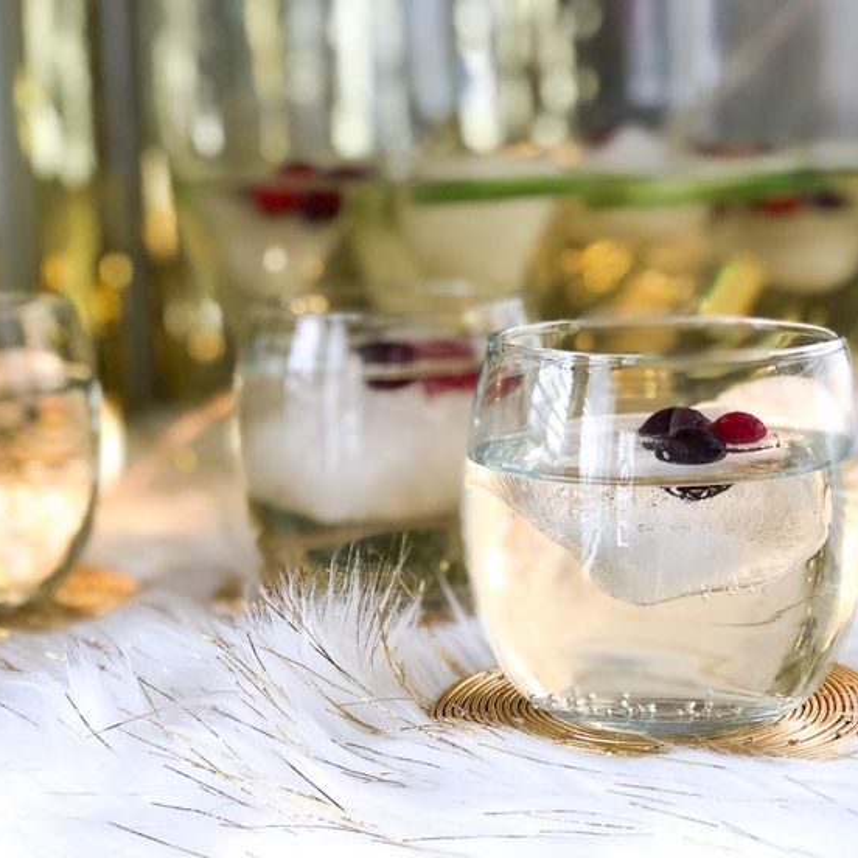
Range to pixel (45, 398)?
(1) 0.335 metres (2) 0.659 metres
2
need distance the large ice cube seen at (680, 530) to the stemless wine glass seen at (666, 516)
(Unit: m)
0.004 metres
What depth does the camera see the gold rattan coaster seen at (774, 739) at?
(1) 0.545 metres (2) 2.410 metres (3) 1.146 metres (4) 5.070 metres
1
